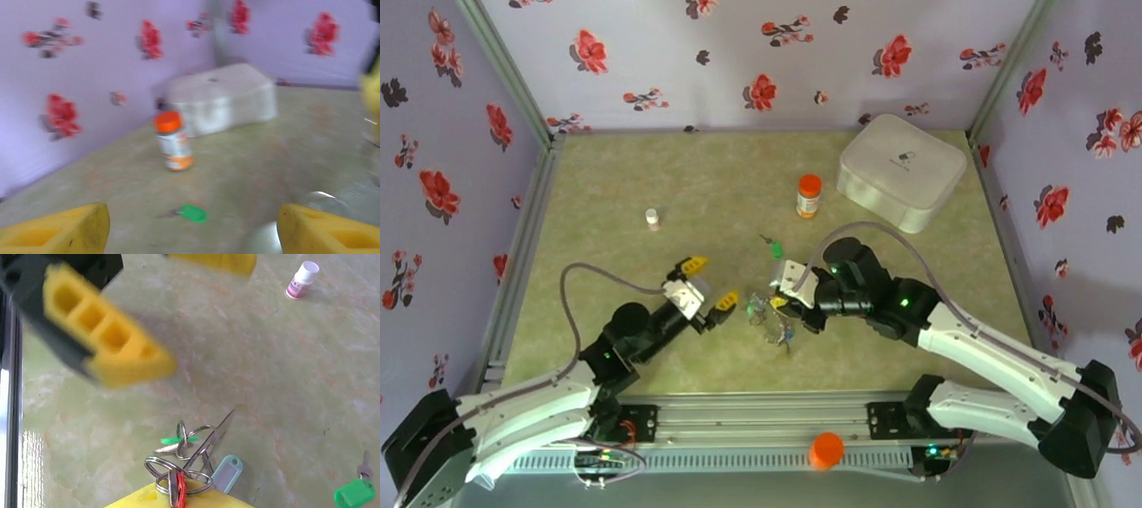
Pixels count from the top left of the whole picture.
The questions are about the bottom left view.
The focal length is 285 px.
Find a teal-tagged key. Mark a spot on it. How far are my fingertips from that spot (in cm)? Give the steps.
Where the fingertips would meet: at (176, 496), depth ~ 9.3 cm
Teal-tagged key: at (227, 473), depth ~ 29.3 cm
Ahead = object depth - fingertip depth = 29.3 - 9.3 = 20.0 cm
Right of the fingertips ~ 5.6 cm
Down from the fingertips ~ 5.4 cm
Total distance = sqrt(ahead**2 + right**2 + down**2) = sqrt(20.0**2 + 5.6**2 + 5.4**2) = 21.5 cm
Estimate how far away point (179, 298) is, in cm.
41.6
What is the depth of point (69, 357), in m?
0.118
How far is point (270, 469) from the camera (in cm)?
30.1
